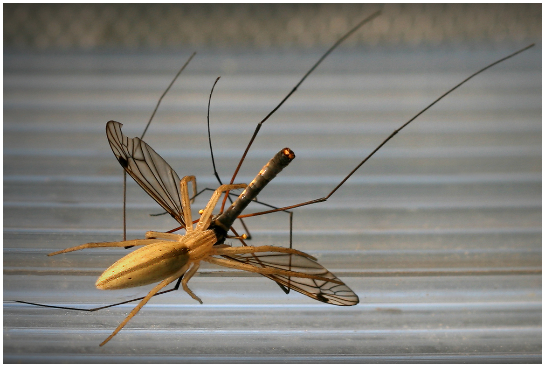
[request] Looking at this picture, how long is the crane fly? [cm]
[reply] approximately 5.8 cm
